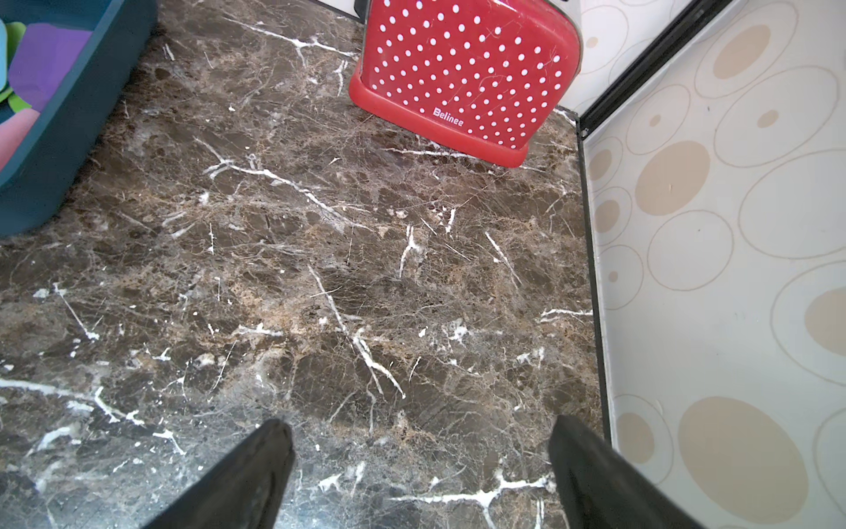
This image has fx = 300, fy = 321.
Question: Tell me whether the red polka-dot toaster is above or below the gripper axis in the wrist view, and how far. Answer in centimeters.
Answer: In the gripper's frame, the red polka-dot toaster sits relative to its pointing line, up or down, at 12.3 cm up.

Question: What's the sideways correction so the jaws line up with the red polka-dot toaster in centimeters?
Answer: The off-center distance of the red polka-dot toaster from the gripper centerline is 5.1 cm to the right.

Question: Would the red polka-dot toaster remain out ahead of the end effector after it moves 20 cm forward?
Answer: Yes

